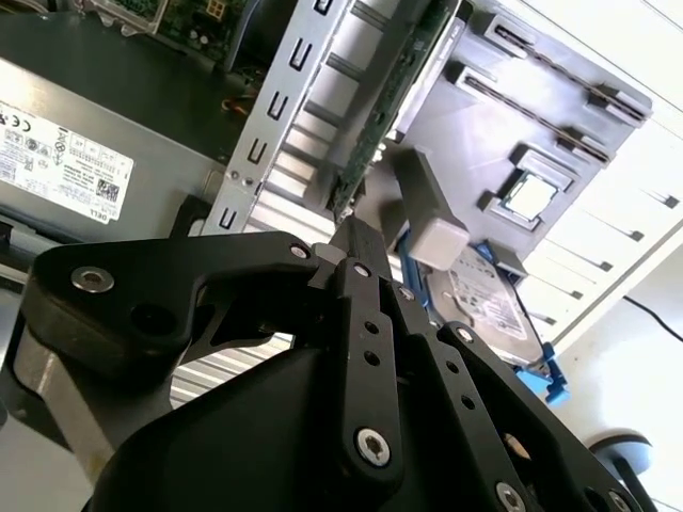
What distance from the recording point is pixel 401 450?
64 mm

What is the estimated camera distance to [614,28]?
306 mm

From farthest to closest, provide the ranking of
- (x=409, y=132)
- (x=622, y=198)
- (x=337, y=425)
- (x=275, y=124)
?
(x=622, y=198), (x=409, y=132), (x=275, y=124), (x=337, y=425)

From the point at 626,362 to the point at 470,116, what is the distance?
1684 millimetres

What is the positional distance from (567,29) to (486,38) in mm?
62

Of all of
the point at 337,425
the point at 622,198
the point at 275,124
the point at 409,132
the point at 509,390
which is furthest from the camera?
the point at 622,198

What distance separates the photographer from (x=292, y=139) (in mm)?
353

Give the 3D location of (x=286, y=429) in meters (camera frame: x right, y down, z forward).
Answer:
(-0.009, 0.028, 0.067)

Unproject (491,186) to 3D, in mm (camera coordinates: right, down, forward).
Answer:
(130, -60, 364)

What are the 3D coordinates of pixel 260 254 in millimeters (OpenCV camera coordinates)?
(-19, 0, 103)

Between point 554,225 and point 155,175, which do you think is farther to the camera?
point 554,225

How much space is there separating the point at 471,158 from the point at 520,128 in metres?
0.044

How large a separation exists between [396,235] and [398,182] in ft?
0.159

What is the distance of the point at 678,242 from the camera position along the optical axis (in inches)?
15.70

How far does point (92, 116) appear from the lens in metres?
0.193

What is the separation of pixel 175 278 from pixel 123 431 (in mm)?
29

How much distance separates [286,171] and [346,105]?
76 mm

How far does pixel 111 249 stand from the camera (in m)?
0.080

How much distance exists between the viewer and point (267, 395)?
0.071 m

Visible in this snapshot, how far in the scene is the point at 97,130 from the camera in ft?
0.644

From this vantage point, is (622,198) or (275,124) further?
(622,198)

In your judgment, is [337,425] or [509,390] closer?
[337,425]

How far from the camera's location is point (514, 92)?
0.323 meters
